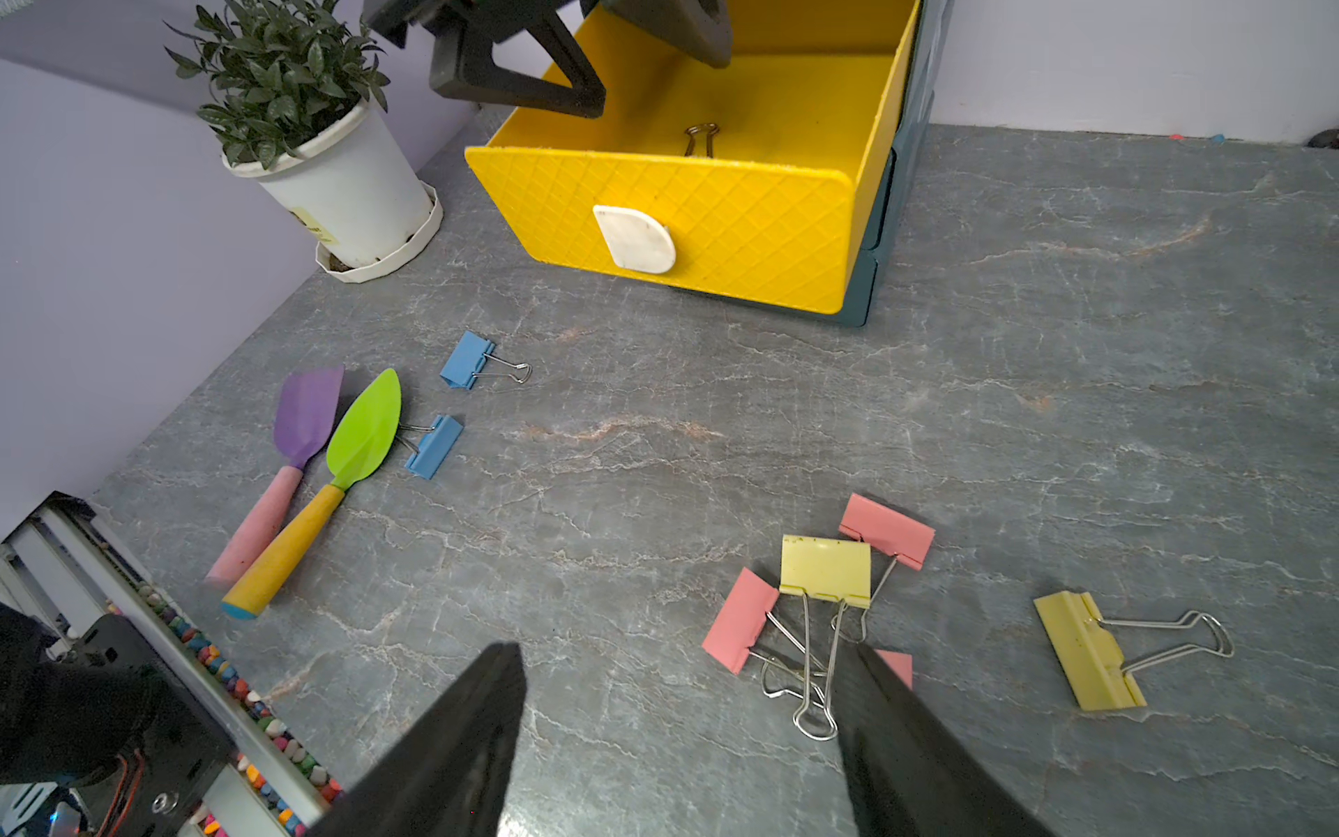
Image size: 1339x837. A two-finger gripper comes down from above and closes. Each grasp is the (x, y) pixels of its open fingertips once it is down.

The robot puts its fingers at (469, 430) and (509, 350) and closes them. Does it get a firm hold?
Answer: No

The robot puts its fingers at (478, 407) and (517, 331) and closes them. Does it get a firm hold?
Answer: No

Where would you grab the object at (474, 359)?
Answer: [[451, 403], [491, 329]]

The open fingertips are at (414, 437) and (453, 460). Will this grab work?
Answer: Yes

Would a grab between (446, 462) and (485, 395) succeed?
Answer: No

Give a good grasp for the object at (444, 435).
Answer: [[416, 485], [456, 414]]

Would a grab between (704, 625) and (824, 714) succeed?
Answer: Yes

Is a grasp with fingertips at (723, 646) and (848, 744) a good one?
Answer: No

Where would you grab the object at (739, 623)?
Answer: [[706, 617], [833, 681]]

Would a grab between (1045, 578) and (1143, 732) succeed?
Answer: Yes

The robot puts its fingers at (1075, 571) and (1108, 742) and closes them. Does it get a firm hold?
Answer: Yes

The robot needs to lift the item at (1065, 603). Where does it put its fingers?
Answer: [[1053, 562], [1131, 755]]

